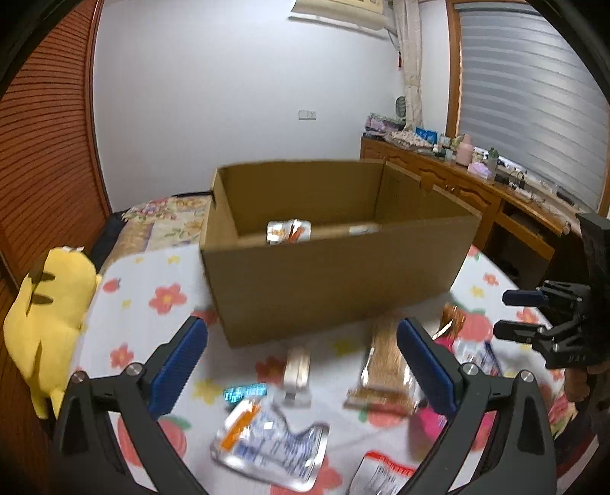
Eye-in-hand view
Identify the one closer to the camera: the small beige bar at (297, 368) or the orange packet at (290, 230). Reply in plain English.
Answer:
The small beige bar is nearer the lens.
Which object has the greater depth, the flowered tablecloth at (153, 297) or the surface at (423, 364)? Reply in plain English.
Answer:
The flowered tablecloth at (153, 297), by depth.
What's the distance to the surface at (293, 390) from the camera position? Reply in plain English.
Answer:
That's 176 mm.
At what distance from the camera does the brown cracker packet at (387, 369) appear? Reply in plain English.
Answer:
Depth: 182 mm.
distance the silver packet at (271, 446) and the brown cracker packet at (387, 369)
Reply in plain English.
Answer:
Looks like 119 mm.
